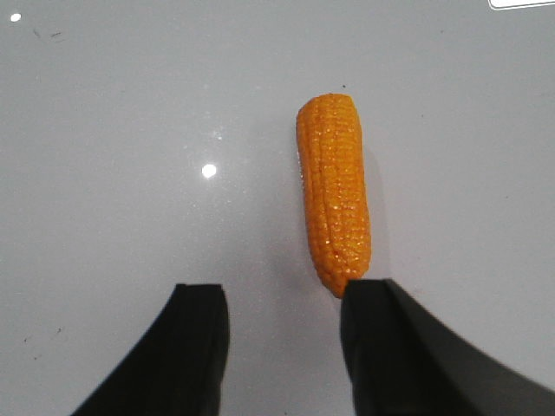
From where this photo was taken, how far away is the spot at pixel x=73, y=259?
Approximately 0.302 m.
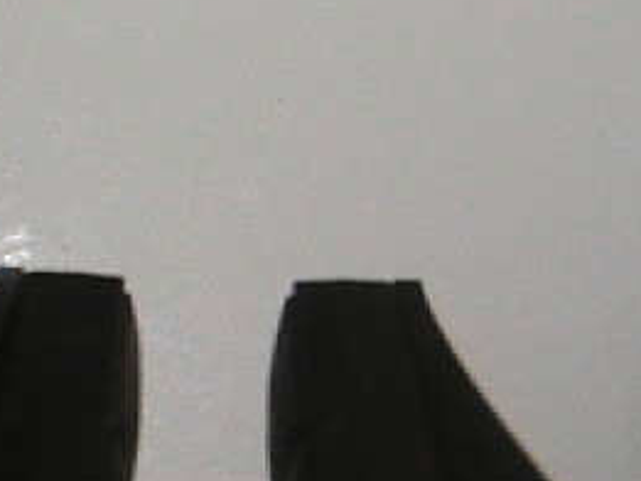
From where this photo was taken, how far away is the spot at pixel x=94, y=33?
Approximately 0.527 m.
